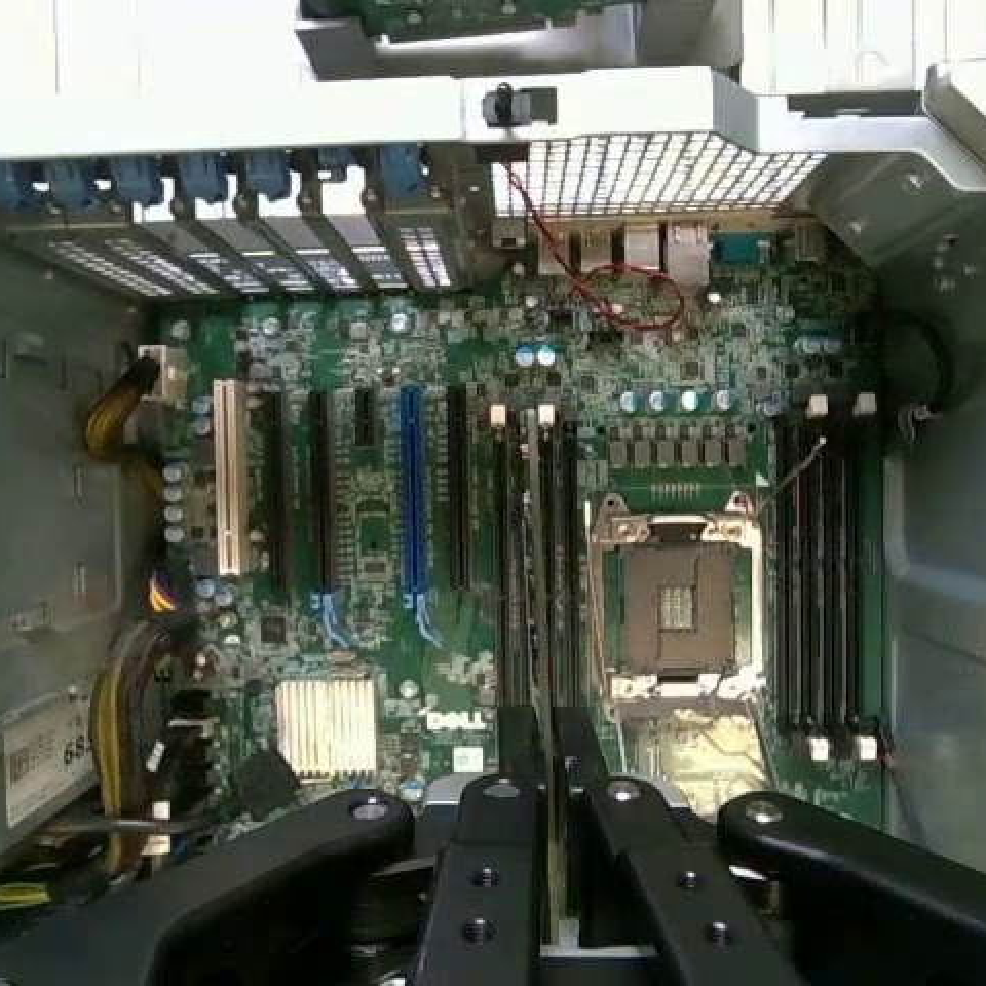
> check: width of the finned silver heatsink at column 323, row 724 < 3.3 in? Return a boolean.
True
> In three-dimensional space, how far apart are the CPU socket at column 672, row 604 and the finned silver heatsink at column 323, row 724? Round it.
About 17 cm.
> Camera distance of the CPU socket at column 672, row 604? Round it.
About 36 cm.
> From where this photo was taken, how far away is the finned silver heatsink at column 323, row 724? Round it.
About 37 cm.
